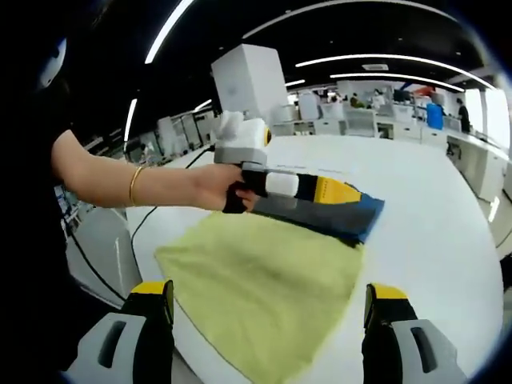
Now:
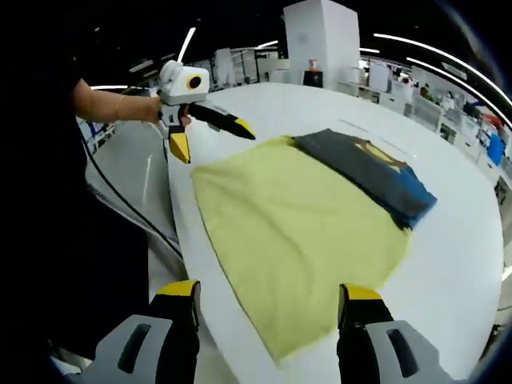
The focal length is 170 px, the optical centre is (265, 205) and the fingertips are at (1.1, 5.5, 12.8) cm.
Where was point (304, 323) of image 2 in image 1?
[283, 358]
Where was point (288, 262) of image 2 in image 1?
[254, 313]
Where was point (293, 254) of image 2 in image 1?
[258, 303]
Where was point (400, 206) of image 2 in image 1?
[347, 226]
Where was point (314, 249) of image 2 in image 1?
[273, 295]
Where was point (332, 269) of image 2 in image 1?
[294, 306]
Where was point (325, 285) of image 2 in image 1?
[291, 322]
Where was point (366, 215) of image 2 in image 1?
[315, 248]
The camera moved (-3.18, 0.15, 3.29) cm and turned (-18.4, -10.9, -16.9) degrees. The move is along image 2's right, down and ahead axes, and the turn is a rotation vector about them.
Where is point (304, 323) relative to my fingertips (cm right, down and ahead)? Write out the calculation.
Same point in image 1: (283, 358)
Lens distortion: too large to triangulate
Estimated depth ≈ 13.4 cm
Right of the camera ≈ 3.8 cm
Down from the camera ≈ 11.5 cm
From the fingertips = (right, down, depth) − fingertips = (3.8, 11.5, 13.4) − (1.1, 5.5, 12.8) = (2.7, 6.0, 0.6) cm
Between the fingers? no
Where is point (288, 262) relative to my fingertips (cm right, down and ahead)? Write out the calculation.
Same point in image 1: (254, 313)
Lens distortion: too large to triangulate
Estimated depth ≈ 18.3 cm
Right of the camera ≈ 2.6 cm
Down from the camera ≈ 6.4 cm
From the fingertips = (right, down, depth) − fingertips = (2.6, 6.4, 18.3) − (1.1, 5.5, 12.8) = (1.5, 0.9, 5.5) cm
Between the fingers? no
